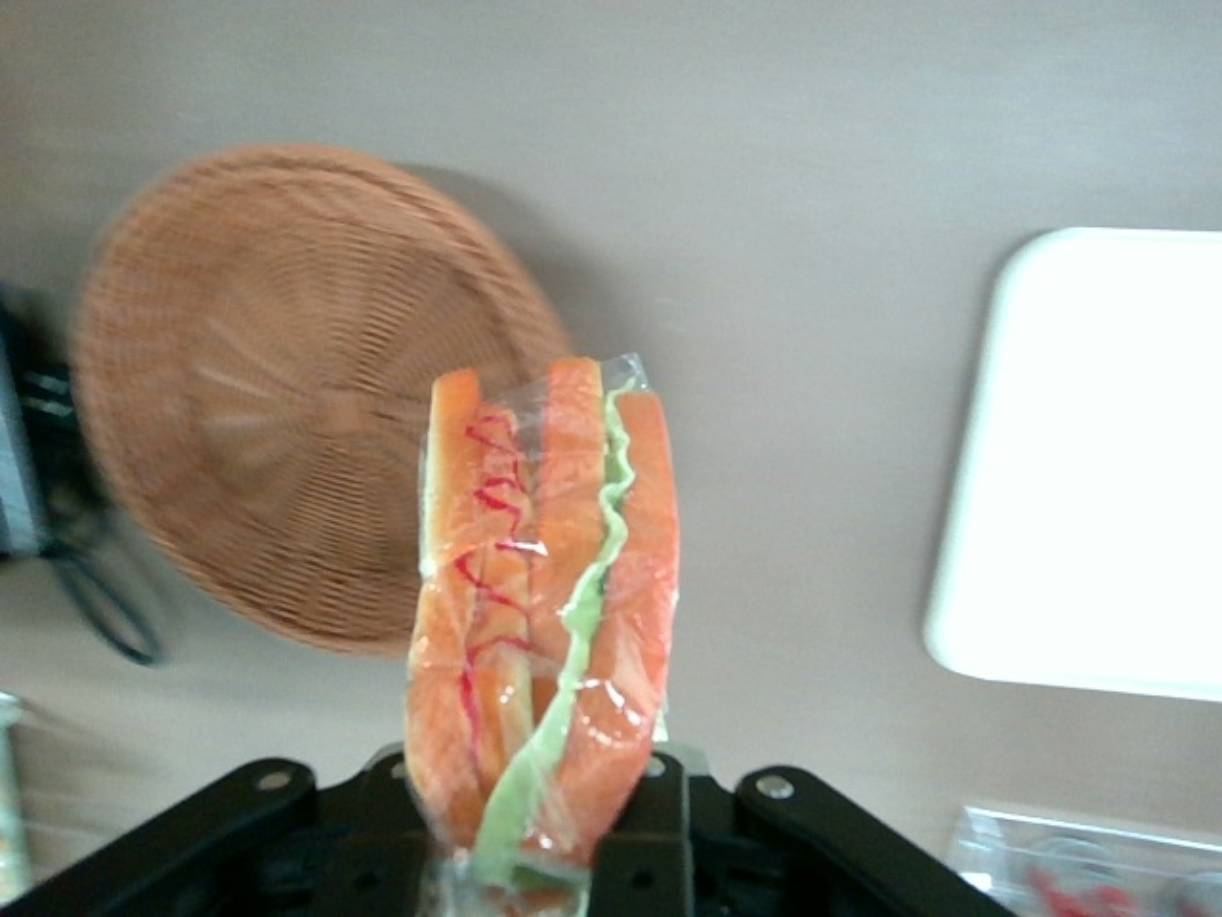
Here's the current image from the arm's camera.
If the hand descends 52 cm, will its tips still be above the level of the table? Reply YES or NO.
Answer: NO
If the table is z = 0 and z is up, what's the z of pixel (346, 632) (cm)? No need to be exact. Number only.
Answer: 5
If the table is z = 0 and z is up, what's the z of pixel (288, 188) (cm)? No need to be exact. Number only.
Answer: 4
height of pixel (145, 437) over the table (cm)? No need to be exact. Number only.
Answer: 4
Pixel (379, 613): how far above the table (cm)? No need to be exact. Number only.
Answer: 4
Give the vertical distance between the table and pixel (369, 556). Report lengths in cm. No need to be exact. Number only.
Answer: 2
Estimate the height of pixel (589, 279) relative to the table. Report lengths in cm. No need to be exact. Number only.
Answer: 0
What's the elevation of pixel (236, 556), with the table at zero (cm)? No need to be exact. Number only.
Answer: 4
